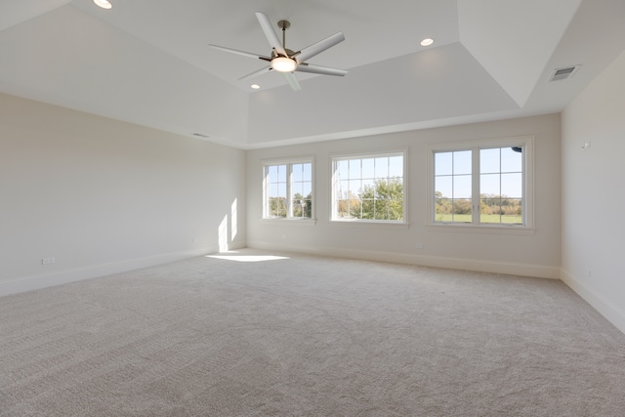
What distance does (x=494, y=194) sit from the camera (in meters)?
5.04

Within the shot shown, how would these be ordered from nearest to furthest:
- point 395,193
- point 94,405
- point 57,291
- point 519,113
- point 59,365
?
point 94,405 → point 59,365 → point 57,291 → point 519,113 → point 395,193

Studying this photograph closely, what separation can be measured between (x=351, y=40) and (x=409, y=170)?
2808 mm

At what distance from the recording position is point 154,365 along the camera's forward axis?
2.10m

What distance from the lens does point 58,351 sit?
2299 mm

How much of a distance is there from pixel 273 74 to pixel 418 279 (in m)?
4.02

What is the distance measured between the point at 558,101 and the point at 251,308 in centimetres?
491

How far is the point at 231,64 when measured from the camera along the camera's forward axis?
4367 millimetres

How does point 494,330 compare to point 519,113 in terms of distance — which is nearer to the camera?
point 494,330

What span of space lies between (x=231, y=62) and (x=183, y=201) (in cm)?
314

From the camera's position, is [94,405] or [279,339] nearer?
[94,405]

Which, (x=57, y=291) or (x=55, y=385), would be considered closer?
(x=55, y=385)

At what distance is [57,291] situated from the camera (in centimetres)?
383

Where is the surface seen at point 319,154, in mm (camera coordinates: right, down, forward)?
(171, -1257, 6684)

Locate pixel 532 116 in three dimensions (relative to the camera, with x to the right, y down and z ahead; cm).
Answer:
(358, -149, 464)

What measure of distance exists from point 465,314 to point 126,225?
213 inches

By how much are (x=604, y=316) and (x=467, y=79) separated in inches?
130

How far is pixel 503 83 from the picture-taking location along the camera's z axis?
3895mm

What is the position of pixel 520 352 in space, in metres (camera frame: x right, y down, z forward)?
(1.68, 1.16, 2.31)

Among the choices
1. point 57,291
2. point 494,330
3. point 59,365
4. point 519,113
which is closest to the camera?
point 59,365

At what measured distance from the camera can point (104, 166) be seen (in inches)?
188

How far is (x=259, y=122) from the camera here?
616cm

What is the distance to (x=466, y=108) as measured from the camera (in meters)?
4.48
